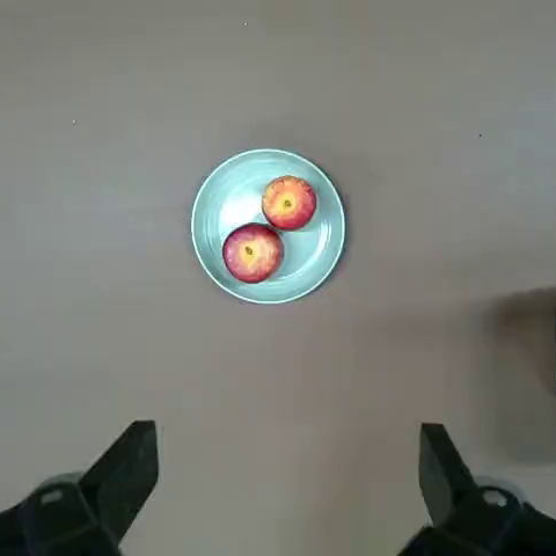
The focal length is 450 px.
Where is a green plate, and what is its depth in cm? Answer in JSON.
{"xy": [228, 197], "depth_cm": 59.7}
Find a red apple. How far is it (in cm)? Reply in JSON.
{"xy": [251, 248], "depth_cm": 54.5}
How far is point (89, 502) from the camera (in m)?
0.10
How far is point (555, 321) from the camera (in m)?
0.62
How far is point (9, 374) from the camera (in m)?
0.64
